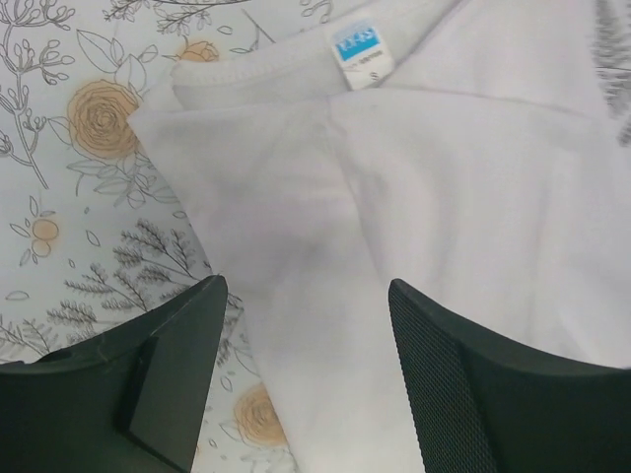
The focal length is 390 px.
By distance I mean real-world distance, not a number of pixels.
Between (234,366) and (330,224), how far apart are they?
9.6 cm

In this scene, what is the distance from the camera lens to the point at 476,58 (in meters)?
0.205

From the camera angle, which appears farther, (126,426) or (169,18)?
(169,18)

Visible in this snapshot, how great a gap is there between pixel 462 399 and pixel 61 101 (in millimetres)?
218

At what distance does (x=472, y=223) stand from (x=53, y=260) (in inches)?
8.95

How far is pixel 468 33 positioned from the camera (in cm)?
20.3

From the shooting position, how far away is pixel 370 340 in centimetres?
21.9

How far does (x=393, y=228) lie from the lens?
213mm

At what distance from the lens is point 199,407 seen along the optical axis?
0.118 m

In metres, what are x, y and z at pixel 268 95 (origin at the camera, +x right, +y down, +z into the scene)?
(-0.020, -0.075, 0.199)

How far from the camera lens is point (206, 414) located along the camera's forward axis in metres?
0.218

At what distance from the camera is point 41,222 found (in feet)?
0.651

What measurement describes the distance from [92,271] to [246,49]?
141 mm

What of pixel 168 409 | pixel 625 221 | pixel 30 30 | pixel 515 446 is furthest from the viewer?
pixel 625 221

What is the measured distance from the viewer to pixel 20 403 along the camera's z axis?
48mm

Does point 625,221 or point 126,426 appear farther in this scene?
point 625,221

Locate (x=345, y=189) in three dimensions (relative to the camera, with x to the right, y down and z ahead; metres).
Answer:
(0.020, -0.027, 0.208)

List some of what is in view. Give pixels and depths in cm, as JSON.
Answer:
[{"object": "shirt", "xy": [444, 197], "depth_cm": 21.3}]
